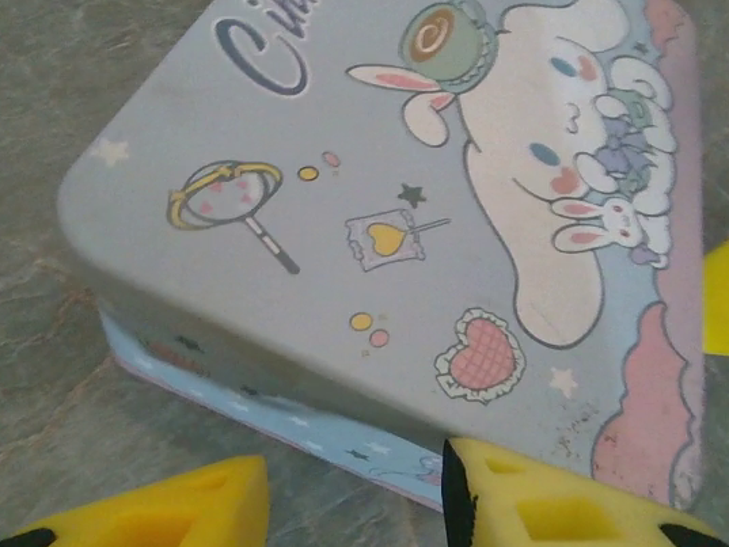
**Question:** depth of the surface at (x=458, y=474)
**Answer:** 80 mm

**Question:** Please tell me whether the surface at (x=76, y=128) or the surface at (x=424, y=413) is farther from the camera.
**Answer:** the surface at (x=76, y=128)

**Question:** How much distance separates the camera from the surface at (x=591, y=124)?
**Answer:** 139 mm

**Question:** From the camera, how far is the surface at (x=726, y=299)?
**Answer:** 139 mm

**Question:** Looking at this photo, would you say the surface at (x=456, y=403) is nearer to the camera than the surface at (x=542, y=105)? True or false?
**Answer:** true

